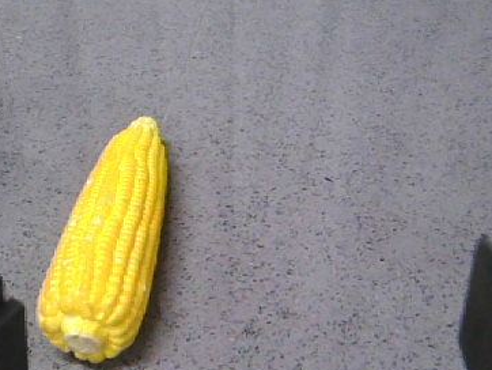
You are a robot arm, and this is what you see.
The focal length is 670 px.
The lateral correction needed for the corn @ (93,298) is to the left.
In the gripper's forward direction, the gap from the tips to the corn measures 16.0 cm.
